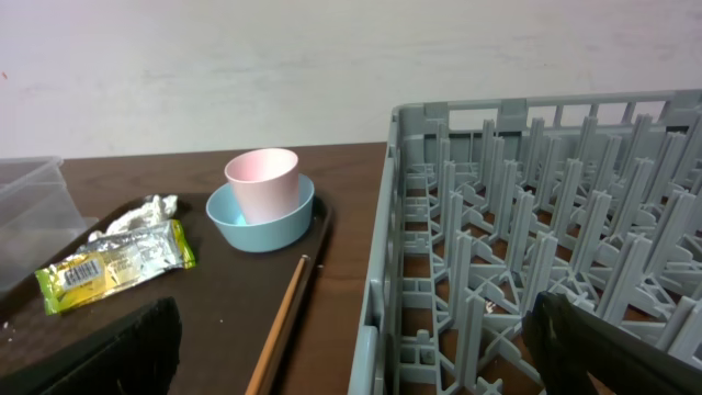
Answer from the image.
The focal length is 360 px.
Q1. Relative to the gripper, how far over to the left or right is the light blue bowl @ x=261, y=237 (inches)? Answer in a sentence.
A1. The lateral move that lines the hand up with the light blue bowl @ x=261, y=237 is 3.5 inches to the left.

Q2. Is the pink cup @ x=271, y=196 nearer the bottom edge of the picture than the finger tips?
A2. No.

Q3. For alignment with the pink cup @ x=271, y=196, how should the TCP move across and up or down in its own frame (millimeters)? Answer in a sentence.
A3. The alignment correction needed for the pink cup @ x=271, y=196 in the gripper frame is 77 millimeters to the left and 75 millimeters down.

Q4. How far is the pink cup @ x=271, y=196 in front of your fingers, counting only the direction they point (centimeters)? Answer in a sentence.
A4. Moving straight along its axis, the tool tip reaches the level of the pink cup @ x=271, y=196 after 24.6 centimeters.

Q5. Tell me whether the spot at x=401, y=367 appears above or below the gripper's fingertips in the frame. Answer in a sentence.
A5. In the frame, the spot at x=401, y=367 is below the gripper's fingertips.

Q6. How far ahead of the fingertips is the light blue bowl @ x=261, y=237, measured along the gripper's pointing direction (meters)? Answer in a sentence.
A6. Counting only the direction the gripper points, the light blue bowl @ x=261, y=237 is ahead of the jaw tips by 0.238 meters.

